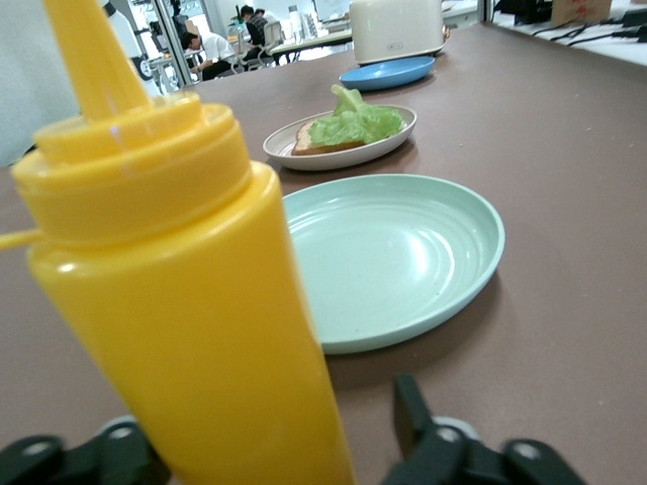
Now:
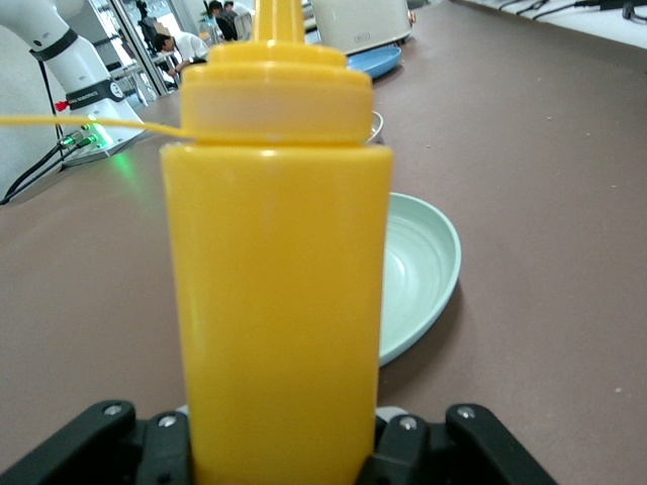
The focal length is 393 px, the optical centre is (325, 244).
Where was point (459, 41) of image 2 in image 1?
[492, 59]
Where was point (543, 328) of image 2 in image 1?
[589, 317]
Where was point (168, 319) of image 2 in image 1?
hidden
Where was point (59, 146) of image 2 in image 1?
hidden
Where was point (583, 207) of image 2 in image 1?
[629, 210]
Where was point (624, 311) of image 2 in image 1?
out of view
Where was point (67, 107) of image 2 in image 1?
hidden
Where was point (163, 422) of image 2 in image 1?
on the gripper
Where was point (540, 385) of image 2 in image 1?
[588, 371]
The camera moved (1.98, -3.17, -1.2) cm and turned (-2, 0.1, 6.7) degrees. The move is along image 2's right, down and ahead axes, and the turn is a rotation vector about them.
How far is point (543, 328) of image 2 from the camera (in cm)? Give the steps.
Same point in image 1: (589, 317)
Lens distortion: small
With the camera's turn undone = (589, 317) rotated by (2, -0.1, -6.7) degrees = (593, 272)
Shift in y = 272 − 328 = -56 px
Pixels from centre = 272 − 244 = 28 px
Depth = (focal length × move down − pixels from centre × move ahead) ÷ shift = (393 × (-3.17) − 28 × (-1.2)) ÷ (-56) = (-1245.81 − (-33.6)) ÷ (-56) = -1212.21 ÷ (-56) = 21.6 cm
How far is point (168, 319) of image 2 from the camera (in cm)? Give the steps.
Same point in image 1: hidden, so can't triangulate
Depth by eye ≈ 32.4 cm
